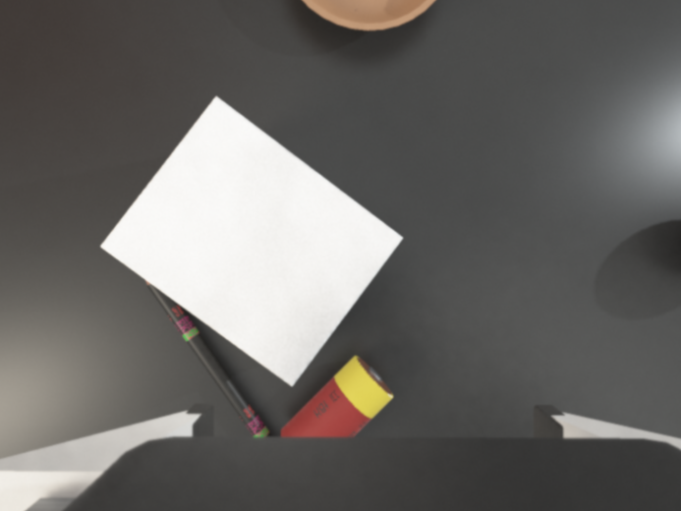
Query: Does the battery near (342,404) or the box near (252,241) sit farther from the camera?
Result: The battery sits farther back.
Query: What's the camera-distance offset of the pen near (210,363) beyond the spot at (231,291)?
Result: The gap is 5.2 centimeters.
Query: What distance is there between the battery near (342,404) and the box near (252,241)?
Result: ~8.7 centimeters
